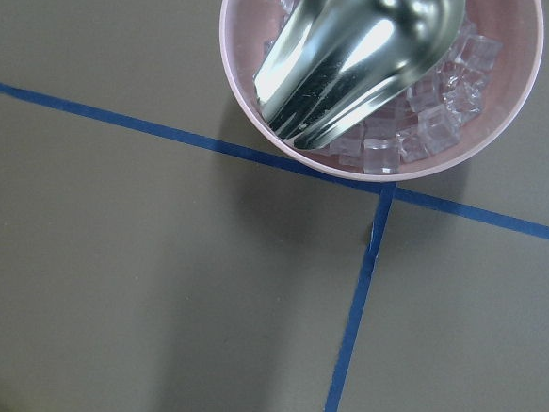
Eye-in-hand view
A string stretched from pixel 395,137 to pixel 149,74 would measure 22 cm.
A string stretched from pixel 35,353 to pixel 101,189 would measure 15 cm.
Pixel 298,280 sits 35 cm from the camera.
